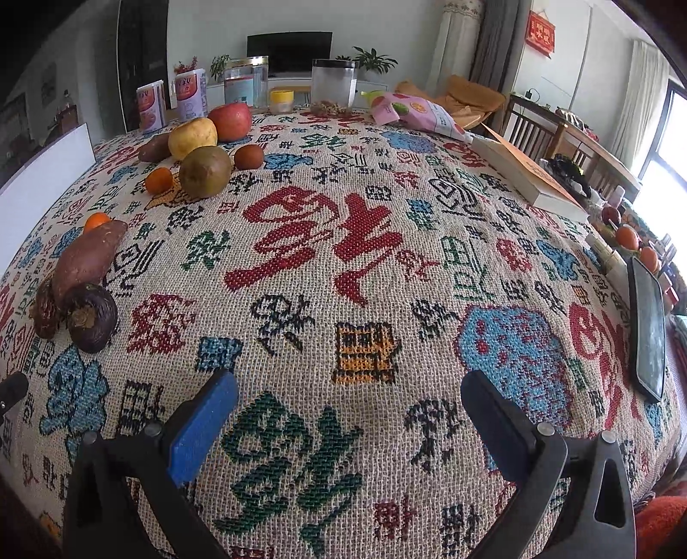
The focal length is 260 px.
book (x, y) - (528,171)
Distance (the surface at (285,489), the snack bag @ (411,112)) - 0.495 m.
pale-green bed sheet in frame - No.
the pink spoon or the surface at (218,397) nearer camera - Can't see any pink spoon.
